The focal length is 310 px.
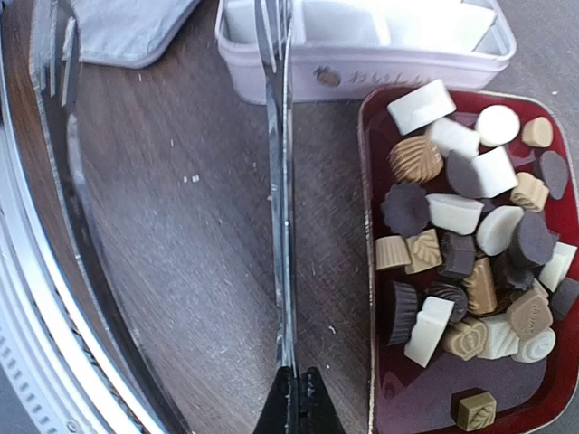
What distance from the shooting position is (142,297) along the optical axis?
176mm

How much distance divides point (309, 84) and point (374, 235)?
98mm

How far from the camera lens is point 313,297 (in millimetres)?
174

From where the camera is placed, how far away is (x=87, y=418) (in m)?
0.16

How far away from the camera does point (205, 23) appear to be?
0.21 metres

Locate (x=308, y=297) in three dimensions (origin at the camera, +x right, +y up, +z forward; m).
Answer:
(0.009, -0.048, 0.174)

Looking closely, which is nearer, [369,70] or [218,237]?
[369,70]

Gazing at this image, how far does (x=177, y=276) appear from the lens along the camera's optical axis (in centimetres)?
17.8

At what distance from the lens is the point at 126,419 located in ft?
0.53

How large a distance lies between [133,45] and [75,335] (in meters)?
0.23

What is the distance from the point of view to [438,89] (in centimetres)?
15.5

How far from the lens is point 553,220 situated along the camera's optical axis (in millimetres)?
165

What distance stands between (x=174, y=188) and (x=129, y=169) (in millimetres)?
39

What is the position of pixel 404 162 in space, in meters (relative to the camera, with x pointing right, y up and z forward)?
(0.062, 0.030, 0.164)

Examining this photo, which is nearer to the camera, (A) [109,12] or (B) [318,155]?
(B) [318,155]

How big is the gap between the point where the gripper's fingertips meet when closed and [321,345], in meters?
0.08

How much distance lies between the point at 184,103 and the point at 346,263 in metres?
0.15

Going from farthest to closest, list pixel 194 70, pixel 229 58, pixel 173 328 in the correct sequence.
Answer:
pixel 194 70 → pixel 173 328 → pixel 229 58

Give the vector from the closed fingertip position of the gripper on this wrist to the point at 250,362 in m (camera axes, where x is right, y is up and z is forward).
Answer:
(-0.028, -0.034, 0.076)

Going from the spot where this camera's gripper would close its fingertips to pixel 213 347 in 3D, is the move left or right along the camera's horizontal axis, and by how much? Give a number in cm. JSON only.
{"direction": "left", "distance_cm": 5.1}

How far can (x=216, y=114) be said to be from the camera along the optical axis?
19.3cm

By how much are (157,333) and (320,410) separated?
0.474 ft

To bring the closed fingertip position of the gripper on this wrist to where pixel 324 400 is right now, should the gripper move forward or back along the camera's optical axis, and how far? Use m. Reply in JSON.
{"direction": "back", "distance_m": 0.023}

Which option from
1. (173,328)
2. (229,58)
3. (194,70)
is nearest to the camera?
(229,58)

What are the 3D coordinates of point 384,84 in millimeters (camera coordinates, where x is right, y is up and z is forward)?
(55, 81, 173)

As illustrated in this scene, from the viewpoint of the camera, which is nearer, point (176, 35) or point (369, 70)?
point (369, 70)

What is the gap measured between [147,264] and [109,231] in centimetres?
3.8
